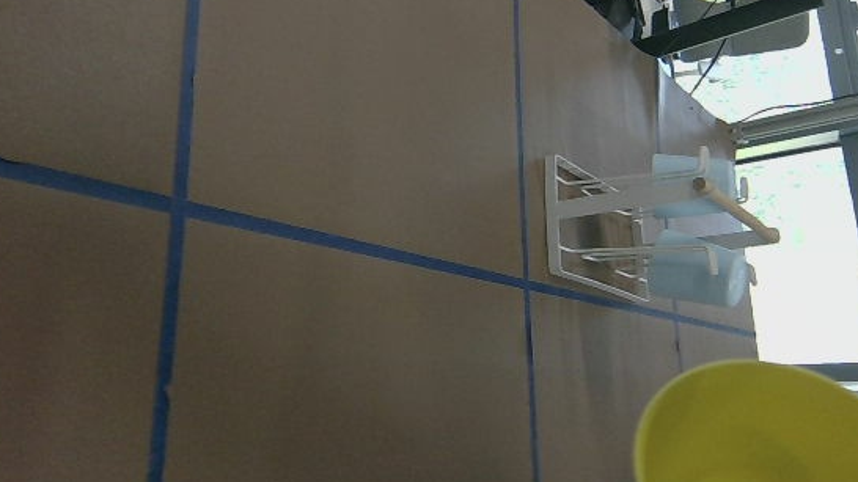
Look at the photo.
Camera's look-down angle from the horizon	37 deg
